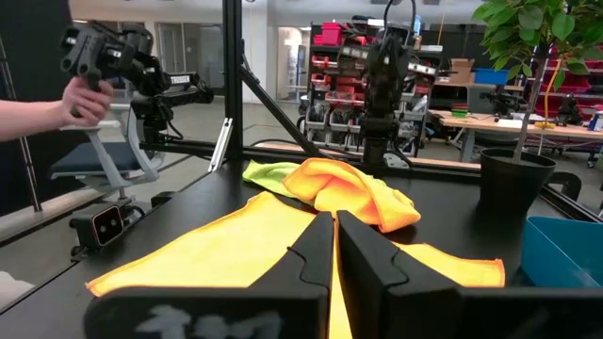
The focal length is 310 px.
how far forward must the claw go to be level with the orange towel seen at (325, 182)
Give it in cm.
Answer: About 39.5 cm
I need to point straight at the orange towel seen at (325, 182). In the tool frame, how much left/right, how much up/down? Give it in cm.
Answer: Right by 2.8 cm and down by 15.0 cm
